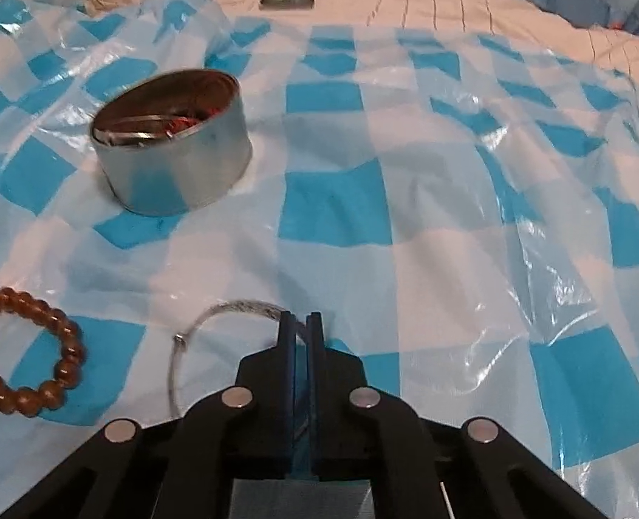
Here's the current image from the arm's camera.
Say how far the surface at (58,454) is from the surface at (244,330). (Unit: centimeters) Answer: 9.0 cm.
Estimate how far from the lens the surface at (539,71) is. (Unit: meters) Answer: 0.359 m.
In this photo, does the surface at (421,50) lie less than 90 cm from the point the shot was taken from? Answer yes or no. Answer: Yes.
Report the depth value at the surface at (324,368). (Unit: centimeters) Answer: 9.3 cm.
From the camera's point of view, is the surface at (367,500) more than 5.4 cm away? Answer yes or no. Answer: Yes.
